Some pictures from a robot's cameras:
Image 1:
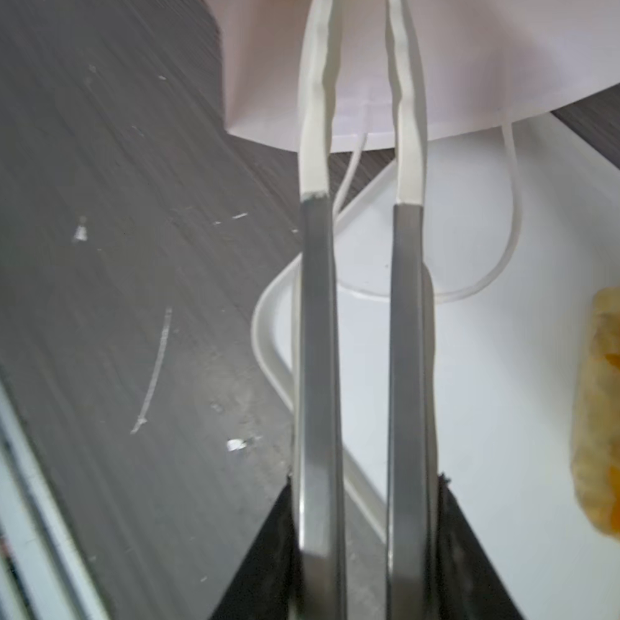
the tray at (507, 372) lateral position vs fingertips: 0.080 metres right
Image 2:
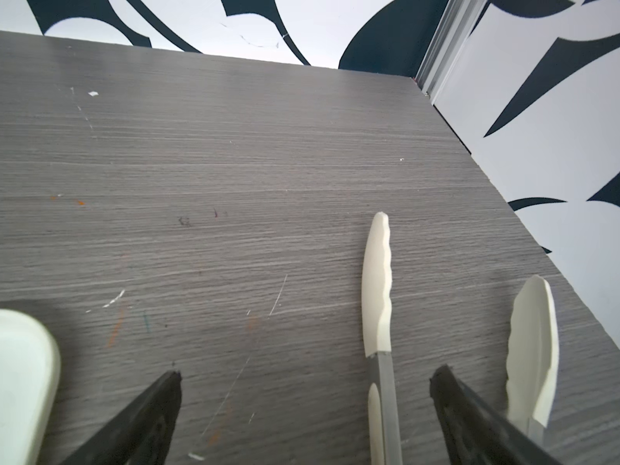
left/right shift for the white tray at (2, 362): 0.137 metres left
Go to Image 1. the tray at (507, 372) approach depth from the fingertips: 0.121 metres
